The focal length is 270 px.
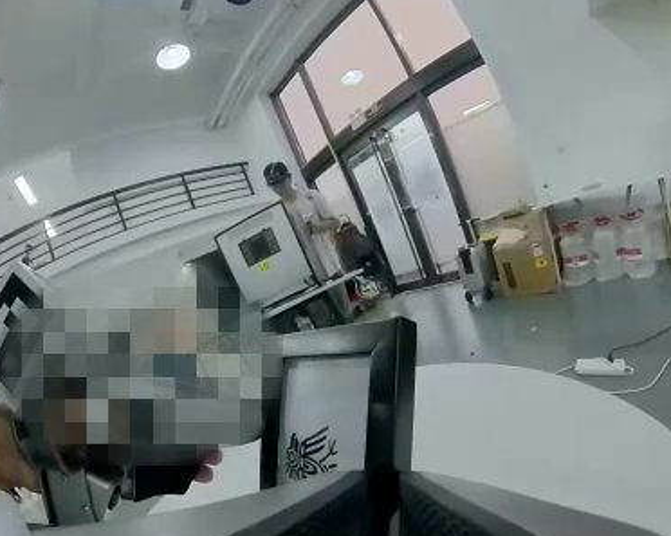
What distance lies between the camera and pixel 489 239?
2.752m

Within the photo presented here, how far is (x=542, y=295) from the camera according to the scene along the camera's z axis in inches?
76.58

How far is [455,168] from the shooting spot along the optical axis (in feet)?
10.545

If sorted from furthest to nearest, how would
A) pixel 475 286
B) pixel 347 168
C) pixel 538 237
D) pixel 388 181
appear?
pixel 347 168 > pixel 388 181 > pixel 475 286 > pixel 538 237

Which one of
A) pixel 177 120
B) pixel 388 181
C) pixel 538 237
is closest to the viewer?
pixel 538 237

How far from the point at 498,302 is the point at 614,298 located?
1015 mm

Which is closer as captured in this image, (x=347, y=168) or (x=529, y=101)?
(x=529, y=101)

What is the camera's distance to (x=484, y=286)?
7.820 ft

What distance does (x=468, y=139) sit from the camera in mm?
3001

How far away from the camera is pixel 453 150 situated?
317.2cm

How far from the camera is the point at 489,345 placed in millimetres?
1568

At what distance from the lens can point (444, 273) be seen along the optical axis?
146.72 inches

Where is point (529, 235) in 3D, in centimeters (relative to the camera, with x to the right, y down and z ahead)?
(175.2, -38.3, 219.3)

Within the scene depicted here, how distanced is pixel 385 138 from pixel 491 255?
7.363 ft

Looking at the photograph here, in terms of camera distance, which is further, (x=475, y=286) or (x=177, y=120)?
(x=177, y=120)

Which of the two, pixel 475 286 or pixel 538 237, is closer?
pixel 538 237

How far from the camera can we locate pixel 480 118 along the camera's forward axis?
2822 millimetres

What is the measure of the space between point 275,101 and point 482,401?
6164mm

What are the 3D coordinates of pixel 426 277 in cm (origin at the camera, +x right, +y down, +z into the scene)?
(133.8, 10.4, 393.7)

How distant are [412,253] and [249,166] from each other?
12.964 ft

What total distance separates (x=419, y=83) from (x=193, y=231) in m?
4.237

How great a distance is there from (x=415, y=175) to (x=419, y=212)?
1.613 ft

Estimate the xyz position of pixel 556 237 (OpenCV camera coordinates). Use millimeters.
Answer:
(1949, -382, 2040)
